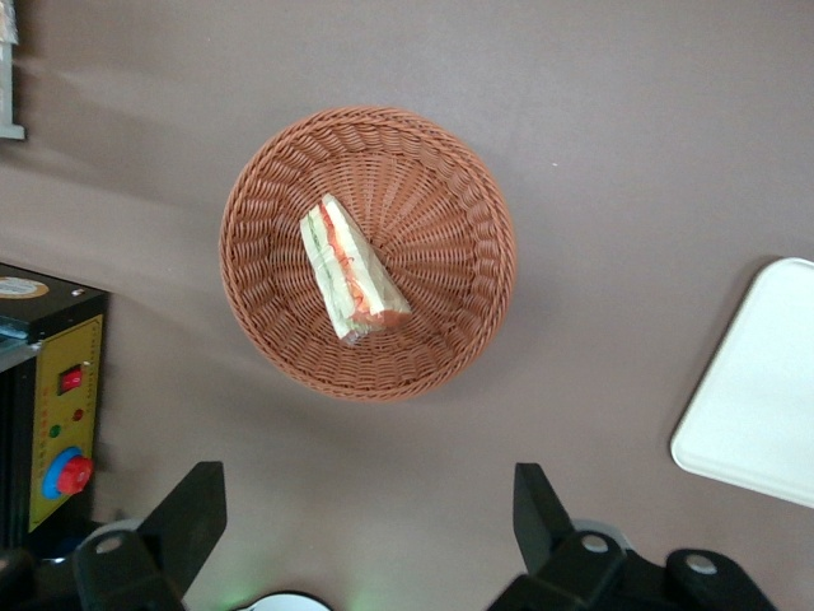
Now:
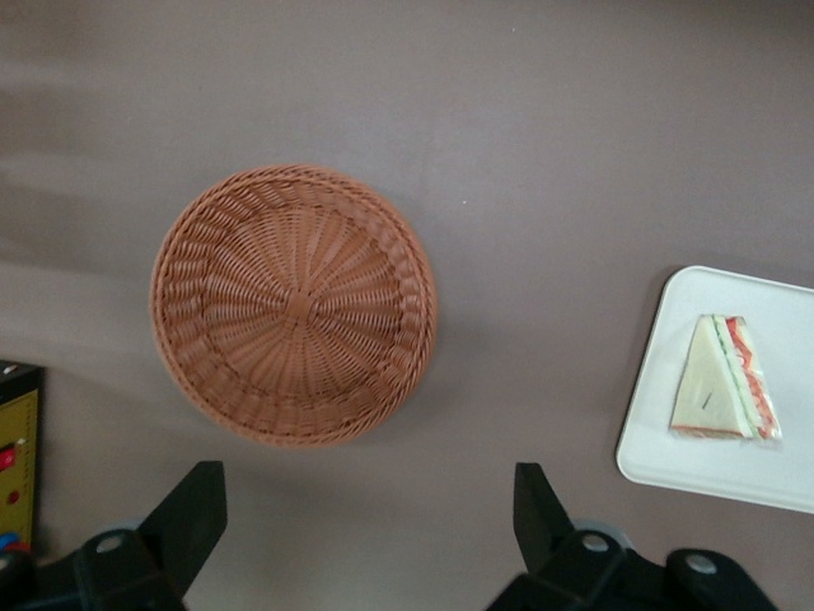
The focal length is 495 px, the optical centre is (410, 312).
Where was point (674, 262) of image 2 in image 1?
[772, 251]
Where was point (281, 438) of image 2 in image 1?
[339, 389]
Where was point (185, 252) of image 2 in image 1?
[259, 190]
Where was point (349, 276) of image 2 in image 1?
[423, 232]
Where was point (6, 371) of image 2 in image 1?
[75, 293]
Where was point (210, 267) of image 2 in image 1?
[281, 208]
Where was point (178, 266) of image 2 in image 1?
[251, 204]
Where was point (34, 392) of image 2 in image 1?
[100, 317]
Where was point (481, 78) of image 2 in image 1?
[595, 25]
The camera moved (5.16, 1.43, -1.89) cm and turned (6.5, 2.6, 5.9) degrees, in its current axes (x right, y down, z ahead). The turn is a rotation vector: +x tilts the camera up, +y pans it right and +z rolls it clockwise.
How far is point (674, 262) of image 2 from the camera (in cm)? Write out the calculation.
In image 1: (772, 251)
Lens distortion: small
Without the rotation = (772, 251) rotated by (-6.5, -2.6, -5.9) degrees = (730, 274)
Parallax in x = 730 - 674 = 56 px
Pixels from centre = 730 - 410 = 320 px
Depth = (focal length * move right - pixels from centre * move ahead) / parallax = (495 * 5.16 - 320 * (-1.89)) / 56 = (2554.2 - (-604.8)) / 56 = 3159 / 56 = 56.4 cm
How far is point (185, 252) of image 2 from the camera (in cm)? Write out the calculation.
In image 1: (259, 190)
Lens distortion: small
Without the rotation = (259, 190) rotated by (-6.5, -2.6, -5.9) degrees = (228, 264)
Parallax in x = 228 - 185 = 43 px
Pixels from centre = 228 - 410 = -182 px
Depth = (focal length * move right - pixels from centre * move ahead) / parallax = (495 * 5.16 - (-182) * (-1.89)) / 43 = (2554.2 - 343.98) / 43 = 2210.22 / 43 = 51.4 cm
